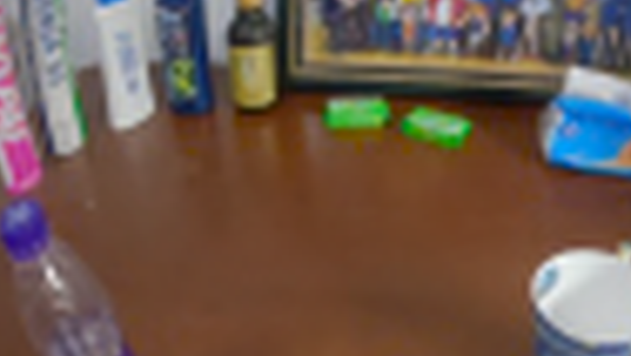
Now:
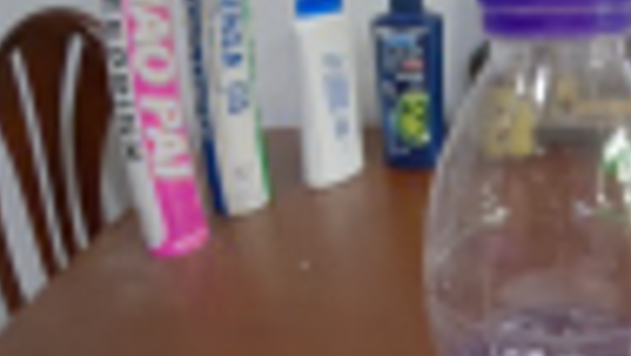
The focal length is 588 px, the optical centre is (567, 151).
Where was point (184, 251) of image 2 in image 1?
[27, 188]
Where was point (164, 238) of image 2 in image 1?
[13, 180]
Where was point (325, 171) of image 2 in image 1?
[122, 118]
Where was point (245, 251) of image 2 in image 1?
[59, 190]
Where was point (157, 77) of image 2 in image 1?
out of view
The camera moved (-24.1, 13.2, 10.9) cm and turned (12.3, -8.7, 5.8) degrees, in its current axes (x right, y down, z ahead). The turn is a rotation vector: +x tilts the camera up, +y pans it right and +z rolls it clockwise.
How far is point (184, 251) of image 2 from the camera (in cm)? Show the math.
In image 1: (27, 188)
Lens distortion: too large to triangulate
Depth by eye: about 43.6 cm
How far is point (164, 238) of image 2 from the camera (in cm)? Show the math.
In image 1: (13, 180)
Lens distortion: too large to triangulate
Depth by eye: about 42.2 cm
